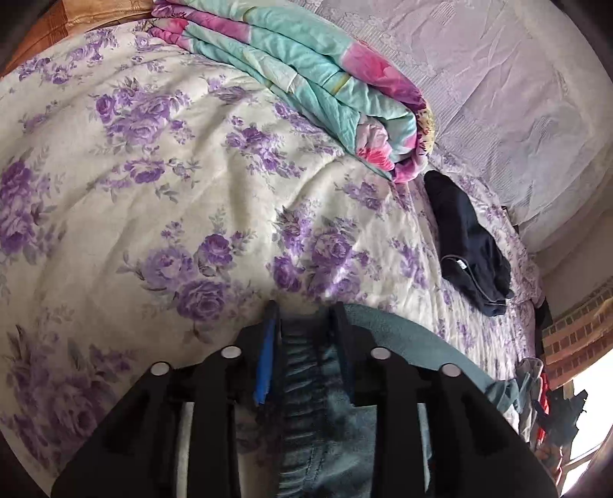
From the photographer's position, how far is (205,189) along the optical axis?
11.2cm

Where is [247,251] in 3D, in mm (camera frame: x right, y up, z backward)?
(-27, 0, -111)

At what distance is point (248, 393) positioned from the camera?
0.063 metres

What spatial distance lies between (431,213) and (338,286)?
0.293 metres

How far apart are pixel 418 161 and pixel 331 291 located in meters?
0.205

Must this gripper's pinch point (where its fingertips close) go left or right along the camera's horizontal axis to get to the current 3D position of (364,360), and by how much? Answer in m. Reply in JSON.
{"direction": "right", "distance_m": 0.022}

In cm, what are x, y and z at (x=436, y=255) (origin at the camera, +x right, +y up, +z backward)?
(16.4, -0.6, -26.1)

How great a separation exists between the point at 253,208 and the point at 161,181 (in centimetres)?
5.3

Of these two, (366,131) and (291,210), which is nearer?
(291,210)

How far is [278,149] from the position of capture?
0.163m

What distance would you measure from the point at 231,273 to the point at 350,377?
66 mm

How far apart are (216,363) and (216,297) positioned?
0.102 ft

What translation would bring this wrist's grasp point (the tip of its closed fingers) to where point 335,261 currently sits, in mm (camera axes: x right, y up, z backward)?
(18, 29, -6)

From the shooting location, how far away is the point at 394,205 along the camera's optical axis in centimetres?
22.1

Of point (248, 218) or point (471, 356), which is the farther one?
point (471, 356)

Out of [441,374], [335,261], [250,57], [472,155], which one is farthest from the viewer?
[472,155]

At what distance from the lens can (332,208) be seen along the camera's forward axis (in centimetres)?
16.3

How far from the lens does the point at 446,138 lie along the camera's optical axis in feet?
1.737

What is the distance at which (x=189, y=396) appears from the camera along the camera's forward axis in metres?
0.061

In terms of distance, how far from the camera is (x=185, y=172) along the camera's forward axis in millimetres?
109

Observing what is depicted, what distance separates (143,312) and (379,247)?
153mm

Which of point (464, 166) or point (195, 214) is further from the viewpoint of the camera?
point (464, 166)

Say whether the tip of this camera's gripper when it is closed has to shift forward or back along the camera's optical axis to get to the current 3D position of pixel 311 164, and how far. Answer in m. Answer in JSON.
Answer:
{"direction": "forward", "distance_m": 0.045}

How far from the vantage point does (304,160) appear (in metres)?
0.174

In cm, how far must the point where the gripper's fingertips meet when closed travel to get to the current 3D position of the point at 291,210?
6.1

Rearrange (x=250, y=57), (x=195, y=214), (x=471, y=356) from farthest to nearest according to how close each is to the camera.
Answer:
(x=471, y=356) > (x=250, y=57) > (x=195, y=214)

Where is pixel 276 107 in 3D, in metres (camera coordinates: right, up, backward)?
(-0.027, 0.137, -0.193)
